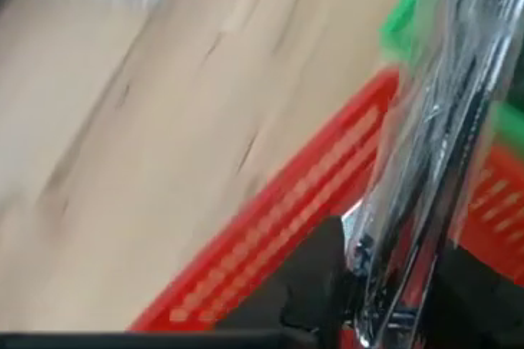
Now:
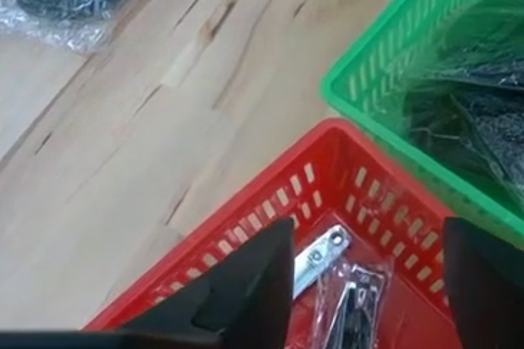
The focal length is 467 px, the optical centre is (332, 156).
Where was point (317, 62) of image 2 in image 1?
[370, 2]
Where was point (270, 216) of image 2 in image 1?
[338, 156]
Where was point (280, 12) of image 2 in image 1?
out of view
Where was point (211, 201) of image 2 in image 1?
[280, 142]
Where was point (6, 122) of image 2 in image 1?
[89, 77]
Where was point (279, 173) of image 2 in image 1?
[347, 118]
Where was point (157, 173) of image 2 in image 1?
[228, 117]
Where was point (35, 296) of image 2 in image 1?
[137, 229]
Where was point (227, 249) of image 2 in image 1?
[303, 186]
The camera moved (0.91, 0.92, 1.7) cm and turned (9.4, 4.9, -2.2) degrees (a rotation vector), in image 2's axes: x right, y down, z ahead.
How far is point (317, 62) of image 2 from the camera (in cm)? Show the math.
Match in image 1: (370, 2)
Lens distortion: small
With the camera's turn undone = (370, 2) rotated by (-9.4, -4.9, 2.2) degrees = (333, 84)
Disparity in y = 84 - 62 = 22 px
Pixels from centre = 84 - 156 = -72 px
Depth = (focal length * move down - pixels from centre * move ahead) / disparity = (467 * 0.92 - (-72) * 1.7) / 22 = (429.64 - (-122.4)) / 22 = 552.04 / 22 = 25.1 cm
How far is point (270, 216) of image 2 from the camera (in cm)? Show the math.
Match in image 1: (338, 156)
Lens distortion: small
With the camera's turn undone = (338, 156) rotated by (-9.4, -4.9, 2.2) degrees = (296, 233)
Disparity in x = 296 - 270 = 26 px
Pixels from centre = 296 - 332 = -36 px
Depth = (focal length * move right - pixels from centre * move ahead) / disparity = (467 * 0.91 - (-36) * 1.7) / 26 = (424.97 - (-61.2)) / 26 = 486.17 / 26 = 18.7 cm
